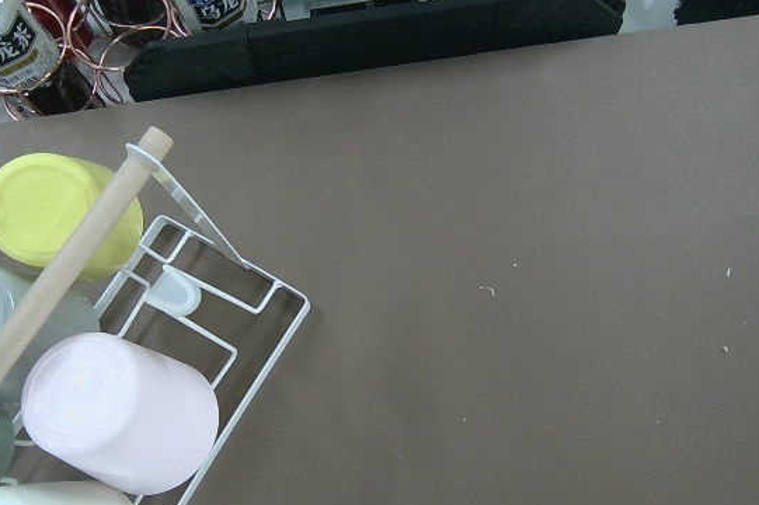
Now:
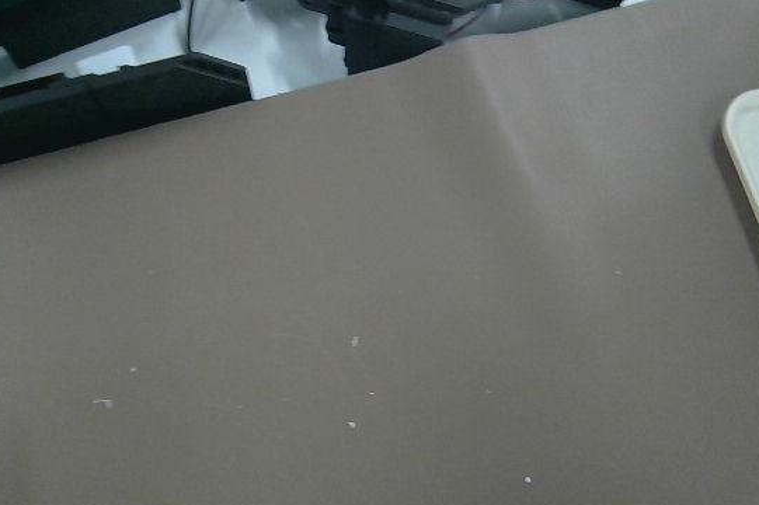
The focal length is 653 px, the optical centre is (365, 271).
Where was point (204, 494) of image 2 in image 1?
[579, 389]
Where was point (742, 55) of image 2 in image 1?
out of view
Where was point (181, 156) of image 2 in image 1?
[556, 77]
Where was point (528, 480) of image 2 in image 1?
out of view
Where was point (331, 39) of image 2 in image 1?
out of view
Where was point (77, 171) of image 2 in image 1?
[457, 81]
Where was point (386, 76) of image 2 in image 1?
out of view
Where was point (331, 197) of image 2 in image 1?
[704, 132]
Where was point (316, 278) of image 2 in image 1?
[688, 206]
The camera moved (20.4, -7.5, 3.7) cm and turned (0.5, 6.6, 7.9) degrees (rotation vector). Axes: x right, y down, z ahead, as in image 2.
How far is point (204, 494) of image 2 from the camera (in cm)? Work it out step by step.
Match in image 1: (579, 389)
Lens distortion: small
Without the rotation = (579, 389) rotated by (-0.5, -6.6, -7.9) degrees = (513, 367)
Shift in x = 513 - 204 = 309 px
Pixels from centre = 513 - 365 = 148 px
Depth = (focal length · move right - pixels from centre · move ahead) / shift = (653 · 20.4 - 148 · 3.7) / 309 = (13321.2 - 547.6) / 309 = 12773.6 / 309 = 41.3 cm
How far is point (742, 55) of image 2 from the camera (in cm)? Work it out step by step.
Match in image 1: out of view, so can't triangulate
Depth by eye ≈ 52.3 cm
